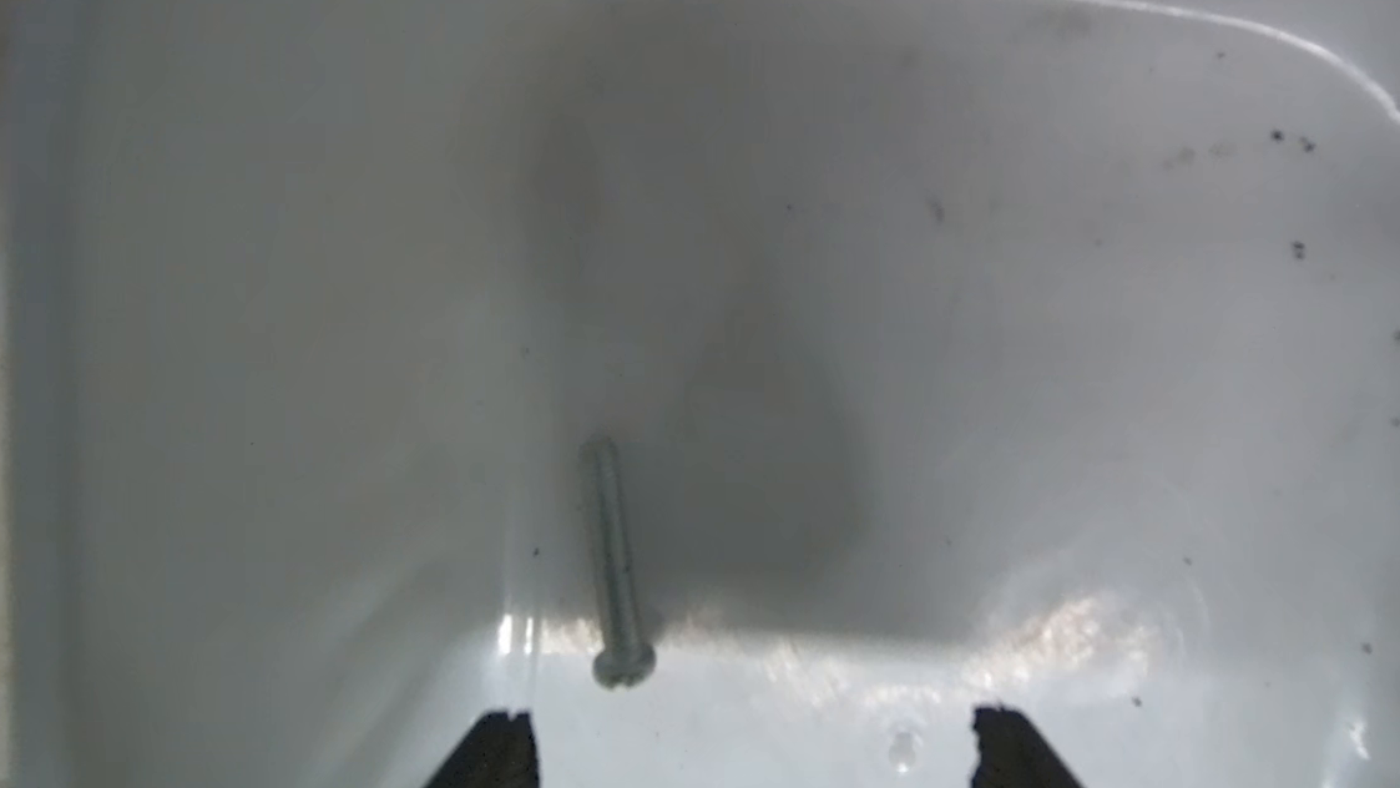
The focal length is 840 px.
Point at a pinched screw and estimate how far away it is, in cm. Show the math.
Location: (625, 660)
Opposite edges: (614, 450), (625, 686)
Size in pixels = √((625 − 614)² + (686 − 450)²) = 236 px
Actual size ≈ 3.5 cm
Distance from the camera = focal length × actual size ÷ size in pixels = 840 × 3.5 ÷ 236 = 12.5 cm
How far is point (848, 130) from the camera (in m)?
0.117
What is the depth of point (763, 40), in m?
0.116
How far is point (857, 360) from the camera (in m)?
0.121
